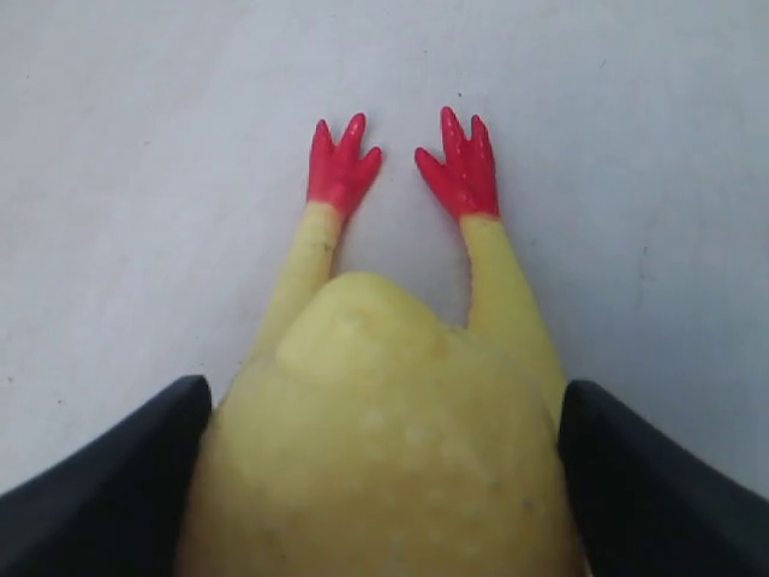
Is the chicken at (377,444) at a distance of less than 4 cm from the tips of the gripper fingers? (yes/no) Yes
